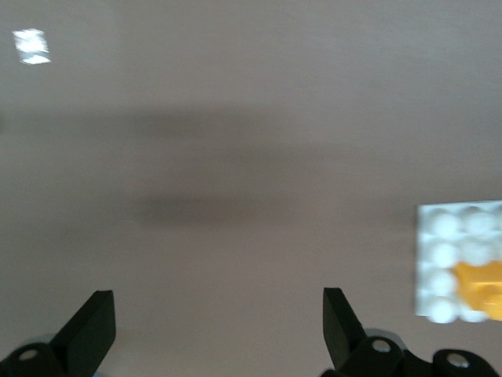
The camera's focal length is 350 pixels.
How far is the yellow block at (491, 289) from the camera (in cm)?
32.0
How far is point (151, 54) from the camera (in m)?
0.337
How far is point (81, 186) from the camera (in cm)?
37.4
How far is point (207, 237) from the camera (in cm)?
37.9
